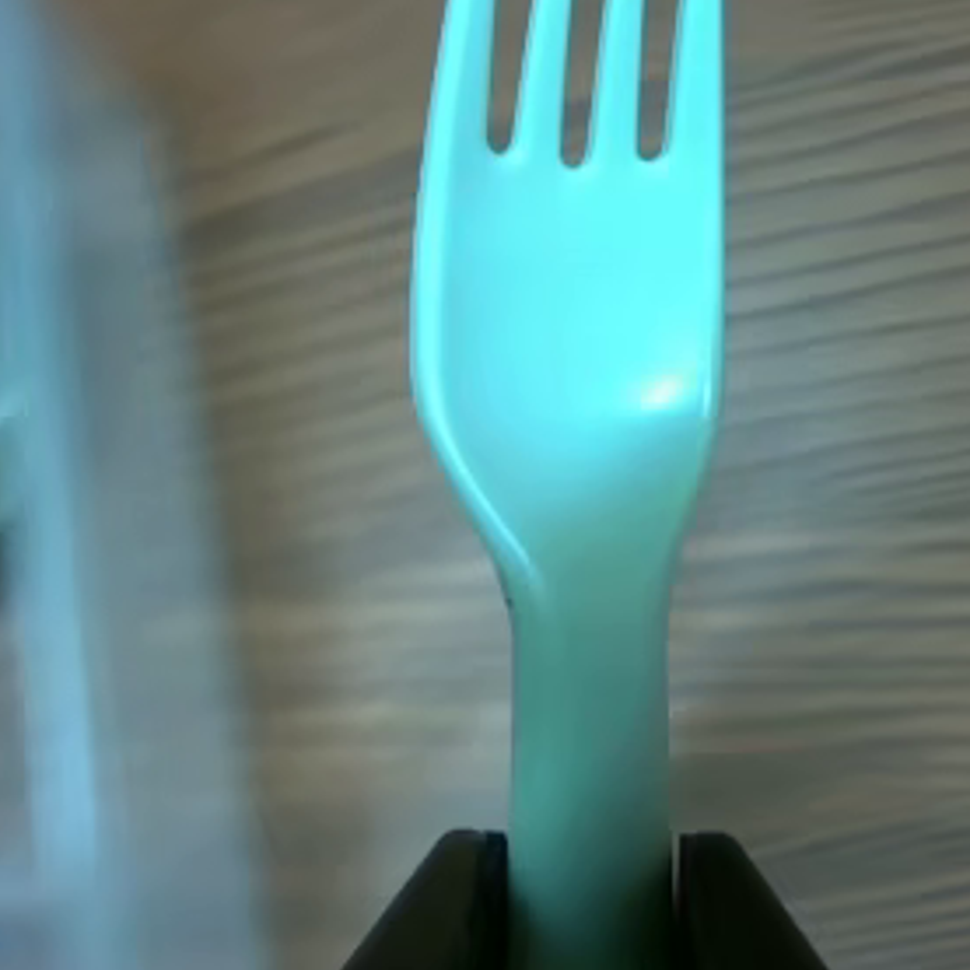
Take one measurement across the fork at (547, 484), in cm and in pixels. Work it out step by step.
Real size ≈ 2.1 cm
Opposite edges: (452, 483), (698, 487)
Size in pixels = √((698 − 452)² + (487 − 483)²) = 246 px
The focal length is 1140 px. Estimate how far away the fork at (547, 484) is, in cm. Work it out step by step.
Distance = focal length × real size ÷ size in pixels = 1140 × 2.1 ÷ 246 = 9.7 cm
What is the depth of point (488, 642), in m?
0.280
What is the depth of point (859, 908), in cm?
26.6
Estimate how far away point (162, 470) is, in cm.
29.2
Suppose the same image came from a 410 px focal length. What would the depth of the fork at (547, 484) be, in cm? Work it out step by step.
Distance = focal length × real size ÷ size in pixels = 410 × 2.1 ÷ 246 = 3.5 cm
